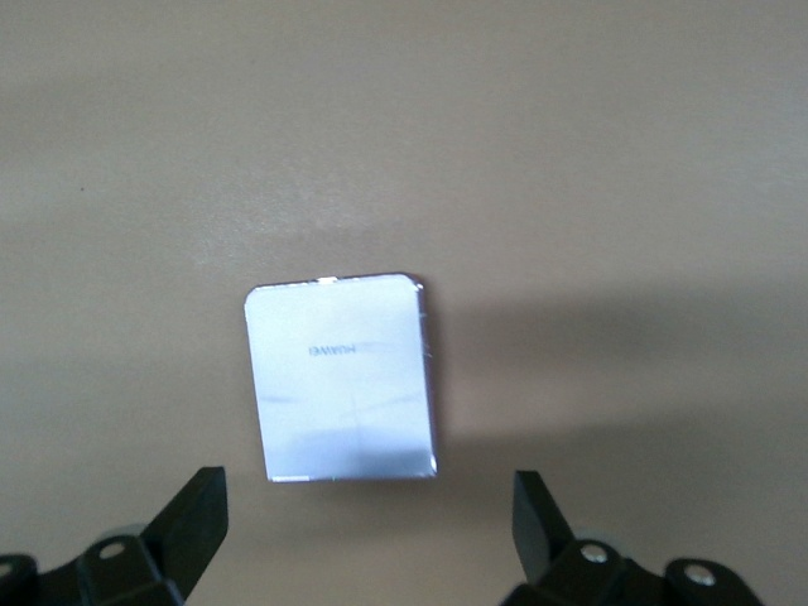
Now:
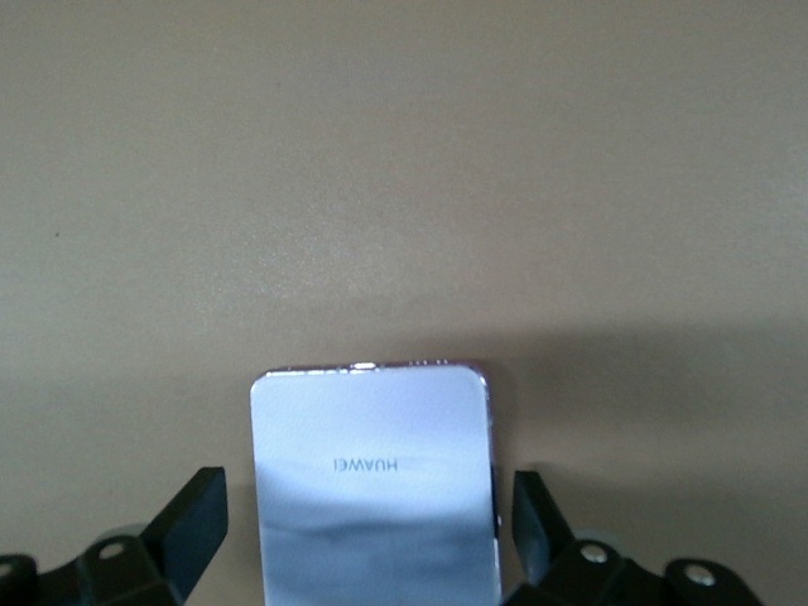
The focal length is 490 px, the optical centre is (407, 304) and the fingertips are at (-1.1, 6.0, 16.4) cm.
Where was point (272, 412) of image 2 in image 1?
[261, 316]
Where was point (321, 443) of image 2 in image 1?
[299, 337]
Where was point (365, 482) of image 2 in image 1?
[332, 363]
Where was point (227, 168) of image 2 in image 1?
[217, 131]
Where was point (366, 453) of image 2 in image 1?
[332, 341]
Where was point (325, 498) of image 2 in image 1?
[303, 376]
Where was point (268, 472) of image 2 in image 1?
[261, 360]
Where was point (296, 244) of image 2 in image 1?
[273, 190]
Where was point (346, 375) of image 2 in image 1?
[315, 286]
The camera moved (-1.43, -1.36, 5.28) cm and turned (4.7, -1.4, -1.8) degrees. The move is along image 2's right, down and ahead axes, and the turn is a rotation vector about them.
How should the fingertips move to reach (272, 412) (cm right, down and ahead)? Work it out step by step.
Same point in image 1: (261, 316)
Lens distortion: small
Corrected for the turn = (261, 316) rotated by (-4.7, 1.4, 1.8) degrees = (272, 352)
Shift in y = 352 - 412 = -60 px
Pixels from centre = 352 - 304 = 48 px
Depth = (focal length × move down - pixels from centre × move ahead) / shift = (490 × (-1.36) - 48 × 5.28) / (-60) = (-666.4 - 253.44) / (-60) = -919.84 / (-60) = 15.3 cm
Right of the camera = (x - centre x) × depth / focal length = (272 - 407) × 15.3 / 490 = -4.2 cm
Down from the camera = (y - centre y) × depth / focal length = (412 - 304) × 15.3 / 490 = 3.4 cm
Offset = (right, down, depth) - fingertips = (-4.2, 3.4, 15.3) - (-1.1, 6.0, 16.4) = (-3.1, -2.6, -1.1) cm
Between the fingers? no
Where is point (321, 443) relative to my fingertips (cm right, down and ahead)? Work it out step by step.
Same point in image 1: (299, 337)
Lens distortion: small
Corrected for the turn = (299, 337) rotated by (-4.7, 1.4, 1.8) degrees = (309, 374)
Shift in y = 374 - 443 = -69 px
Pixels from centre = 374 - 304 = 70 px
Depth = (focal length × move down - pixels from centre × move ahead) / shift = (490 × (-1.36) - 70 × 5.28) / (-69) = (-666.4 - 369.6) / (-69) = -1036 / (-69) = 15.0 cm
Right of the camera = (x - centre x) × depth / focal length = (321 - 407) × 15.0 / 490 = -2.6 cm
Down from the camera = (y - centre y) × depth / focal length = (443 - 304) × 15.0 / 490 = 4.3 cm
Offset = (right, down, depth) - fingertips = (-2.6, 4.3, 15.0) - (-1.1, 6.0, 16.4) = (-1.5, -1.7, -1.4) cm
Between the fingers? no
